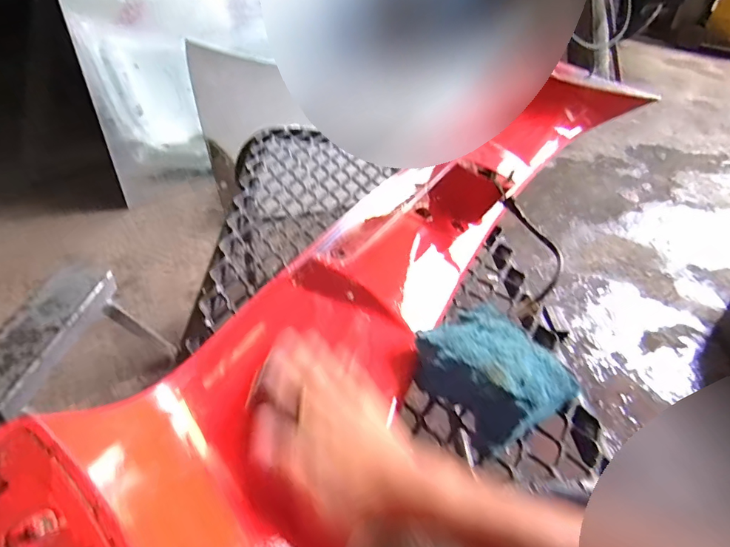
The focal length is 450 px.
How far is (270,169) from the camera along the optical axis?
70.4 cm

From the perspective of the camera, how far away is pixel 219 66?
1.08 metres

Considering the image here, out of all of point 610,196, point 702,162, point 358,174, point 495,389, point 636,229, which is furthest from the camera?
point 702,162

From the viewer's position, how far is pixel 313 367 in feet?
1.13

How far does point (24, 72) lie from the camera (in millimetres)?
1547

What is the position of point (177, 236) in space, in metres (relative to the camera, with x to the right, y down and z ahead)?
(-0.598, -0.119, 1.454)

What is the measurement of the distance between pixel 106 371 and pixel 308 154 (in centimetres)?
68.9

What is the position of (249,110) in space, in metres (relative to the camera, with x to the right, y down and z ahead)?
(-0.293, -0.414, 1.155)

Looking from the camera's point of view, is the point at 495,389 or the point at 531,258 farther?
the point at 531,258

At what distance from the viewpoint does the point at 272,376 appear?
1.099 ft

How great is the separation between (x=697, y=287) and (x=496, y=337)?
151.1cm

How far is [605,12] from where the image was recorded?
2117 millimetres

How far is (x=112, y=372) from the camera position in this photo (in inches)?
39.96

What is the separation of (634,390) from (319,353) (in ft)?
3.53

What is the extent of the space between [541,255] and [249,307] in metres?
1.29

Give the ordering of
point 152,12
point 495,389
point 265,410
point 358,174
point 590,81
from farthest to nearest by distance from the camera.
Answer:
point 152,12 > point 590,81 > point 358,174 > point 495,389 > point 265,410

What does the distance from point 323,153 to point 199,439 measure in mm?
597

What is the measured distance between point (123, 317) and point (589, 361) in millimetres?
1121

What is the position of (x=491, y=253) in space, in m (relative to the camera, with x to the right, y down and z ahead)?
(0.166, -0.026, 0.597)

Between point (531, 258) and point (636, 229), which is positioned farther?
point (636, 229)

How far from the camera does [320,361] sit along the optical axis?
1.151 feet

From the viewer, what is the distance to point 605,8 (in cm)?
209.4
